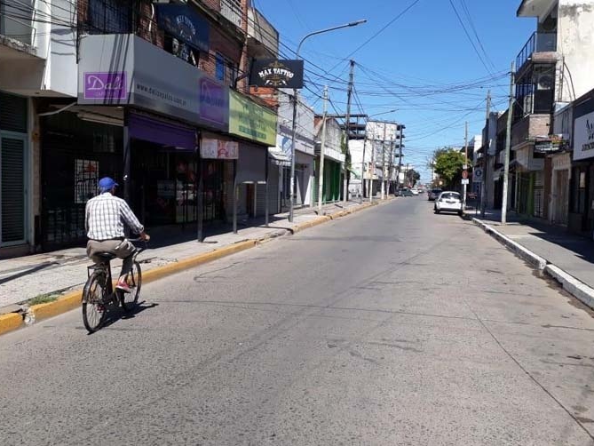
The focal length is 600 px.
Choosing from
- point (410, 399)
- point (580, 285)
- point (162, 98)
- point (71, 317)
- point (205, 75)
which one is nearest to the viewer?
point (410, 399)

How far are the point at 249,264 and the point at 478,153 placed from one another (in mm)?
59991

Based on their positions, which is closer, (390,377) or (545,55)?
(390,377)

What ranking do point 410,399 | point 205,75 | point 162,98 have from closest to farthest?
point 410,399 → point 162,98 → point 205,75

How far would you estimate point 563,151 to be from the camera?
76.4 ft

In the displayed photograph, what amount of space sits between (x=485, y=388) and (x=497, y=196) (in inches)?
1832

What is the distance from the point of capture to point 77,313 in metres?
8.23

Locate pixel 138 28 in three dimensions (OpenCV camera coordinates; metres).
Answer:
(-4.14, -5.06, 15.78)

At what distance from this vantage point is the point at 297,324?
24.2 feet

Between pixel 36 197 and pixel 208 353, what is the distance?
8038 mm

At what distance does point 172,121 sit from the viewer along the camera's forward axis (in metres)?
15.8

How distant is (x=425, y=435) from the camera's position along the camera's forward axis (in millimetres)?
4111

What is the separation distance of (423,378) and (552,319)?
371 cm

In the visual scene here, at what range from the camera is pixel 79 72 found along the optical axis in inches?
479

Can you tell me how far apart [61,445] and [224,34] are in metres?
19.7

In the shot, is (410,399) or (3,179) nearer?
(410,399)

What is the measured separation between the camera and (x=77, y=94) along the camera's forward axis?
39.8 feet

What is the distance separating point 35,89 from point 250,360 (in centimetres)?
818

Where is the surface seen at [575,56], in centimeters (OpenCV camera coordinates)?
(1313, -784, 2764)

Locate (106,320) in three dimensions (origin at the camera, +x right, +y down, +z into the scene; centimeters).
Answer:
(-237, 121, 755)

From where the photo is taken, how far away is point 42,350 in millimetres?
6309

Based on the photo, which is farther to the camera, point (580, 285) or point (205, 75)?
point (205, 75)

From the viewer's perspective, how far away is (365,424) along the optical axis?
14.1 ft
